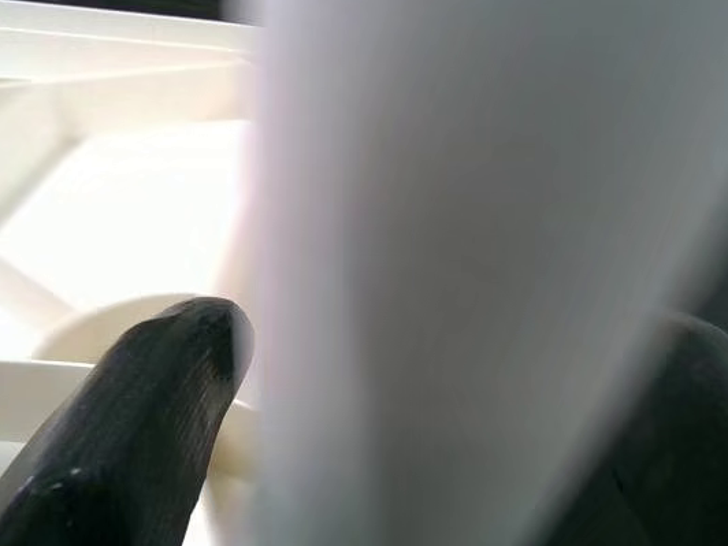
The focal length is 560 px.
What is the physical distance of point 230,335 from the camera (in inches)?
3.23

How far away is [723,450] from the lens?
2.70 inches

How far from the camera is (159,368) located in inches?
2.64

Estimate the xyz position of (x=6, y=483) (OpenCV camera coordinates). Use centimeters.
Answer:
(-4.6, 2.7, 7.2)

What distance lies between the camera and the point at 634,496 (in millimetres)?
81

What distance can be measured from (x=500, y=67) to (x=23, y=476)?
7.3 cm

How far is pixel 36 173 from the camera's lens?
9.42 inches

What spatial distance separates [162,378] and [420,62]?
0.171ft

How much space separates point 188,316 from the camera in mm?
80

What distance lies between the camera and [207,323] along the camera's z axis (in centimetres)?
7.9

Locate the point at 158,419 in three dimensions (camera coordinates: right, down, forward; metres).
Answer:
(-0.025, 0.018, 0.068)

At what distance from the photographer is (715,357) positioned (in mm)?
69

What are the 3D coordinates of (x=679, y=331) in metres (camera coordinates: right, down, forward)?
(0.041, 0.008, 0.072)

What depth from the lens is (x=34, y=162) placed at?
24.3 centimetres
